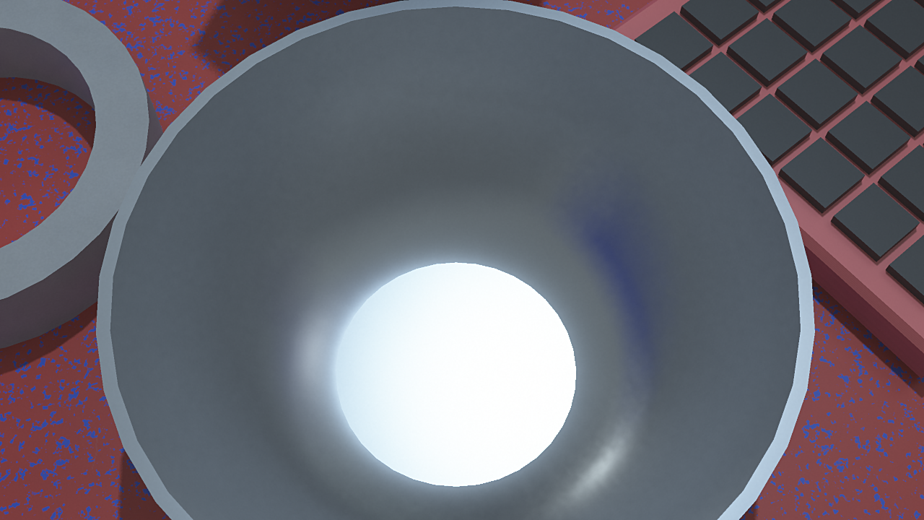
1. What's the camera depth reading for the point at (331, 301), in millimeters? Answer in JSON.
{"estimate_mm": 306}
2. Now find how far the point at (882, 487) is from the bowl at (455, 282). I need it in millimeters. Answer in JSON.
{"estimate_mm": 121}
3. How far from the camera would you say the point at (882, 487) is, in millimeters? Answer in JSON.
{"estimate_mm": 289}
